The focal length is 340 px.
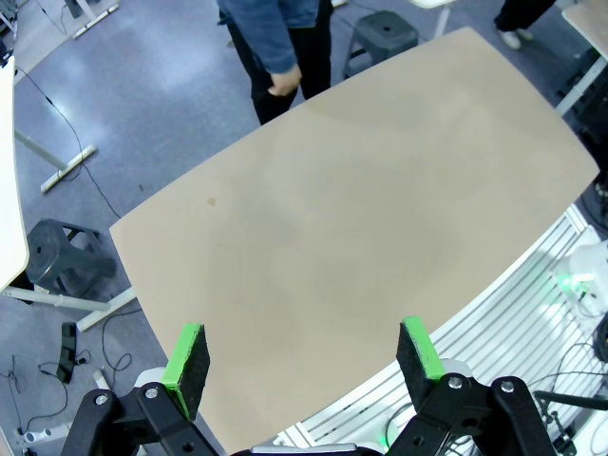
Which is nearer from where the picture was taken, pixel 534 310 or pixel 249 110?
pixel 534 310

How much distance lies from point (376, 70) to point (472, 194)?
404 millimetres

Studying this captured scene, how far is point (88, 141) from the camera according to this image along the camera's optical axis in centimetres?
189.6

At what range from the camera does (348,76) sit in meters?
1.824

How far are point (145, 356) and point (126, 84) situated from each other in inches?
69.23

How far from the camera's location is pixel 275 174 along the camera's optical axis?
759 mm

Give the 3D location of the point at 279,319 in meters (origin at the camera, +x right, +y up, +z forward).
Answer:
(-0.045, -0.170, 0.674)

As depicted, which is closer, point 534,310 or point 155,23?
point 534,310

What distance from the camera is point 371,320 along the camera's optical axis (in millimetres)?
661

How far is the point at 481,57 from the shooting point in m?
0.825

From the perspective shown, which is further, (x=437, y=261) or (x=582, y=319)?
(x=582, y=319)

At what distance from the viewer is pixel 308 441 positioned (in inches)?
28.45

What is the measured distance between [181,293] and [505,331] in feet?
2.589

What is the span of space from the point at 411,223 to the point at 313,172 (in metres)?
0.242

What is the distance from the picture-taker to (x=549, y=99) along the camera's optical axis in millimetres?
1759

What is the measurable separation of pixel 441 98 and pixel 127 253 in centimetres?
85.9

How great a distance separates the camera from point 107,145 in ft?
6.142

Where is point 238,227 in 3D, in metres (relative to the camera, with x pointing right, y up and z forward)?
(-0.136, 0.015, 0.731)

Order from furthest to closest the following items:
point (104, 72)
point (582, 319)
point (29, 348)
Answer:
point (104, 72) → point (29, 348) → point (582, 319)

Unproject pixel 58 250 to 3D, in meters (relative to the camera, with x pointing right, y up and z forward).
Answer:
(-1.094, -0.072, 1.277)

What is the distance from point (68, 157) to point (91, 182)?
1.102 ft

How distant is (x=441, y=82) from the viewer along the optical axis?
0.803 metres

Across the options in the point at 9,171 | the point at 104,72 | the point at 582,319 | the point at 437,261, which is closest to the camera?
the point at 437,261
